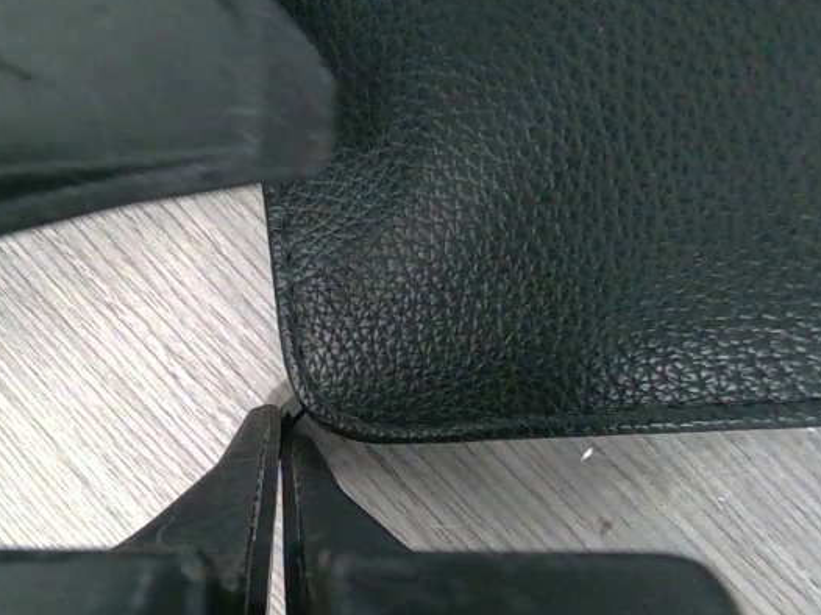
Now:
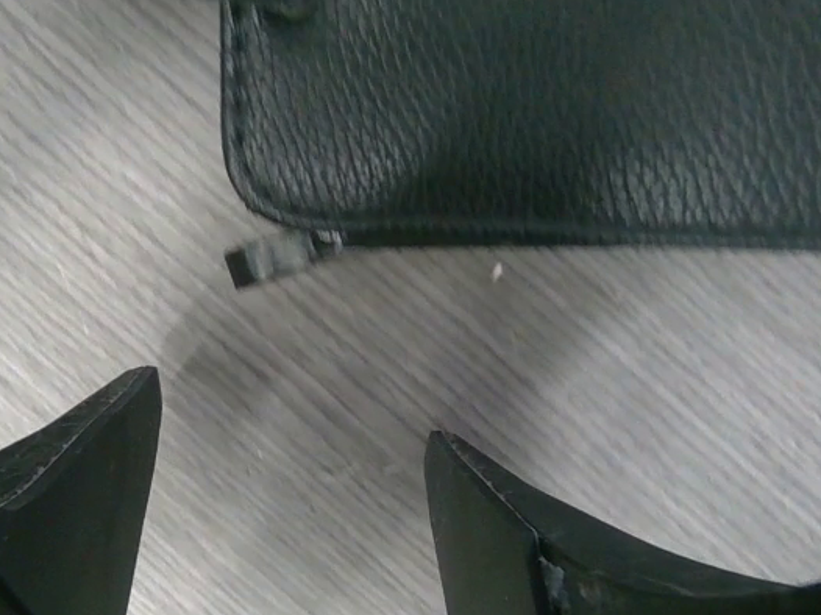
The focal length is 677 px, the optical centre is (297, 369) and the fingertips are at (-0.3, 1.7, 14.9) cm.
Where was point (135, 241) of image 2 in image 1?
[218, 371]
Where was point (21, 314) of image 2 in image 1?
[104, 421]
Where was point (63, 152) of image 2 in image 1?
[157, 279]
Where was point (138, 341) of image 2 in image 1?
[212, 464]
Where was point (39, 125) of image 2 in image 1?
[136, 249]
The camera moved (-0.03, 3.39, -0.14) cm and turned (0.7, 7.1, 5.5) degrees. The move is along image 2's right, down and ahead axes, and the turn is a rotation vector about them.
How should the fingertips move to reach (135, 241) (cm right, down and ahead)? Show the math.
Same point in image 1: (218, 371)
Lens distortion: small
Without the rotation = (218, 371) rotated by (-0.7, -7.1, -5.5) degrees = (132, 391)
Shift in y = 391 − 241 = 150 px
Pixels from centre = 391 − 369 = 22 px
Depth = (focal length × move down − pixels from centre × move ahead) / shift = (677 × 3.39 − 22 × (-0.14)) / 150 = (2295.03 − (-3.08)) / 150 = 2298.11 / 150 = 15.3 cm
Right of the camera = (x − centre x) × depth / focal length = (135 − 297) × 15.3 / 677 = -3.7 cm
Down from the camera = (y − centre y) × depth / focal length = (241 − 369) × 15.3 / 677 = -2.9 cm
Offset = (right, down, depth) − fingertips = (-3.7, -2.9, 15.3) − (-0.3, 1.7, 14.9) = (-3.4, -4.6, 0.4) cm
Between the fingers? no
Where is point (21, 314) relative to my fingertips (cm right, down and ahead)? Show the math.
Same point in image 1: (104, 421)
Lens distortion: small
Without the rotation = (104, 421) rotated by (-0.7, -7.1, -5.5) degrees = (16, 455)
Shift in y = 455 − 314 = 141 px
Pixels from centre = 455 − 369 = 86 px
Depth = (focal length × move down − pixels from centre × move ahead) / shift = (677 × 3.39 − 86 × (-0.14)) / 141 = (2295.03 − (-12.04)) / 141 = 2307.07 / 141 = 16.4 cm
Right of the camera = (x − centre x) × depth / focal length = (21 − 297) × 16.4 / 677 = -6.7 cm
Down from the camera = (y − centre y) × depth / focal length = (314 − 369) × 16.4 / 677 = -1.3 cm
Offset = (right, down, depth) − fingertips = (-6.7, -1.3, 16.4) − (-0.3, 1.7, 14.9) = (-6.4, -3.0, 1.5) cm
Between the fingers? no
